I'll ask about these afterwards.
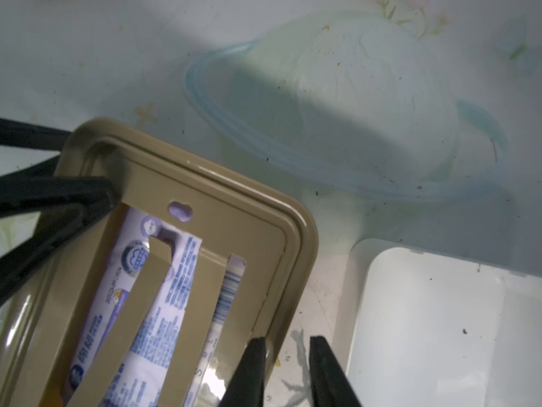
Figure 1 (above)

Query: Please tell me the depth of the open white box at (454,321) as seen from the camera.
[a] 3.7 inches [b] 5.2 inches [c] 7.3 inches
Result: [c]
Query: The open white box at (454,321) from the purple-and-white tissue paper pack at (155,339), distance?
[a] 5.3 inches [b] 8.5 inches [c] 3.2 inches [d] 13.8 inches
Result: [b]
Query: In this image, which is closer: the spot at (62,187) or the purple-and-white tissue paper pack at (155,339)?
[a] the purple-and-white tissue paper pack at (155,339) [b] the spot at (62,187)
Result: [b]
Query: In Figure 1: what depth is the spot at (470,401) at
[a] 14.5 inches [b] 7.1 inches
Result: [b]
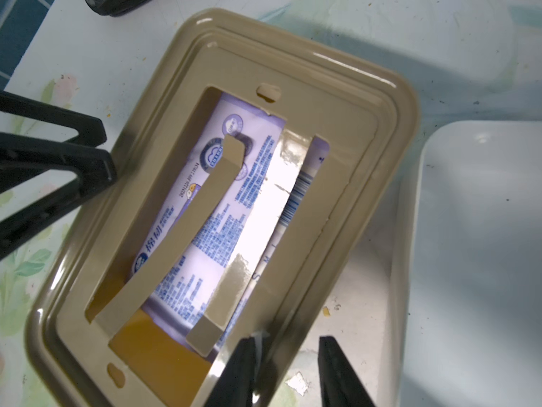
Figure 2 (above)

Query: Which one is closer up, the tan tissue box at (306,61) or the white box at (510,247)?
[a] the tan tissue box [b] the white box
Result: [a]
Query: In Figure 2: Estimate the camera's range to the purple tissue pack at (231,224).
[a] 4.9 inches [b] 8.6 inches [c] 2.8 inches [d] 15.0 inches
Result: [a]
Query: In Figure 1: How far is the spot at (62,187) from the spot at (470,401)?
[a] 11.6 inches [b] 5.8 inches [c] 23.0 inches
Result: [a]
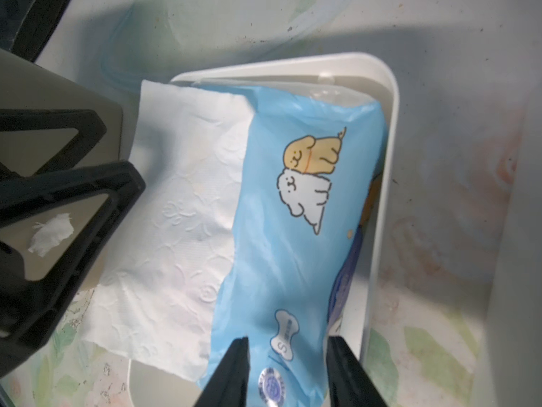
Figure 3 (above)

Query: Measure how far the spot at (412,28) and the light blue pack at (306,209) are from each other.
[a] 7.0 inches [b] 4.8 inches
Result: [b]
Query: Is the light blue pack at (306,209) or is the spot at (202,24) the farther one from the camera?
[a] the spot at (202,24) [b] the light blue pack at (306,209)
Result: [a]
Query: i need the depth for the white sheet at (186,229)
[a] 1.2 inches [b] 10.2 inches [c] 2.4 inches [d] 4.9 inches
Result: [d]
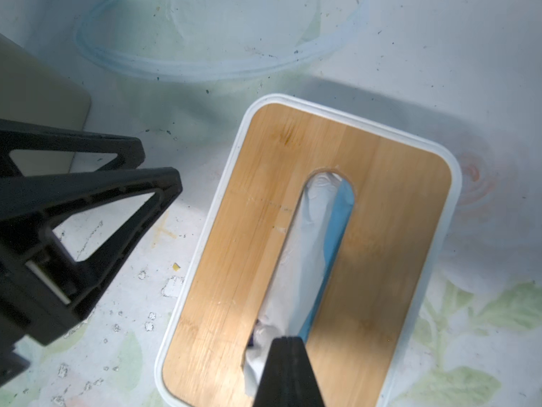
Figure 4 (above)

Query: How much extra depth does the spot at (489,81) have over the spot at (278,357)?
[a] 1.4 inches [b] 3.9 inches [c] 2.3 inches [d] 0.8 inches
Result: [b]
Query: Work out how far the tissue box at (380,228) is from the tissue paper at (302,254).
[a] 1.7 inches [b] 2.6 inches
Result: [a]
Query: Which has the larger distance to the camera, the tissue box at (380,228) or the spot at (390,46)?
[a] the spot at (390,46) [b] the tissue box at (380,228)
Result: [a]
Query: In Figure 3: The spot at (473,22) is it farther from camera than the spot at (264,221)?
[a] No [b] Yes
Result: [b]
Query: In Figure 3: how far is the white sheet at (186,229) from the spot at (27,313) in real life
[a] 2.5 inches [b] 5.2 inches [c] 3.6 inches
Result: [a]
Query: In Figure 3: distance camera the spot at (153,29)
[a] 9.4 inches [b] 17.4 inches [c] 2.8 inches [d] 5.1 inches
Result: [a]
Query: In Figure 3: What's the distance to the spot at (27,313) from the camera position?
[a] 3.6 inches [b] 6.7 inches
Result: [a]
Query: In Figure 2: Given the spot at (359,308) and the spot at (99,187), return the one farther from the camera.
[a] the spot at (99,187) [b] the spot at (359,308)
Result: [b]
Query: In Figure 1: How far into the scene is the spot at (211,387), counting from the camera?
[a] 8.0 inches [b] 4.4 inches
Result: [b]
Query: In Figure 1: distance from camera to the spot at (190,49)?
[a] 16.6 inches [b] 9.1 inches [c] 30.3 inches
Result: [b]
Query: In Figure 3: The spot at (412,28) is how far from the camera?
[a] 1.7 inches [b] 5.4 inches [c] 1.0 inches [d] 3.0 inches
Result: [b]
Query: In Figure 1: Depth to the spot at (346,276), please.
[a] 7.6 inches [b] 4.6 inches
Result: [a]
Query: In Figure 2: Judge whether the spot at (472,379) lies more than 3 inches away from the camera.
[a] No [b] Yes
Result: [b]
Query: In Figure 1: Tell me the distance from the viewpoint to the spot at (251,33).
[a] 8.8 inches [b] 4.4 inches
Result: [a]
